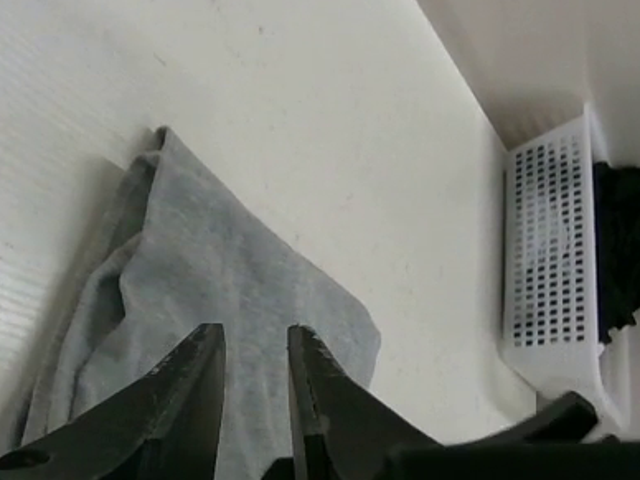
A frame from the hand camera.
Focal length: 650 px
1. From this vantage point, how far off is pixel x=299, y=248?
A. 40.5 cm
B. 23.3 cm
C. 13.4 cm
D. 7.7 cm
A. 40.5 cm
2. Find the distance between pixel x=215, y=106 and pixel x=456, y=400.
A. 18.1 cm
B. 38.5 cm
B. 38.5 cm
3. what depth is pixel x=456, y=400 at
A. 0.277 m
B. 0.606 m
B. 0.606 m
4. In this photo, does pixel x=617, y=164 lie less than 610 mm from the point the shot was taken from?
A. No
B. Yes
A. No
